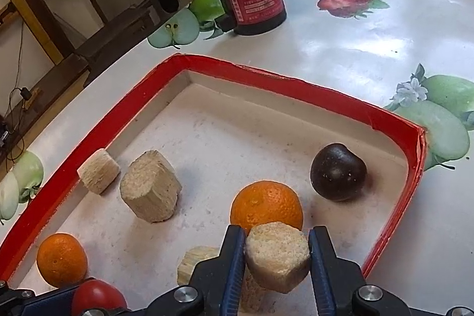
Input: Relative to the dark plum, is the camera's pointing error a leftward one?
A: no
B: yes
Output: B
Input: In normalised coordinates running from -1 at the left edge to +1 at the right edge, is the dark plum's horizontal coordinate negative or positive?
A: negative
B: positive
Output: B
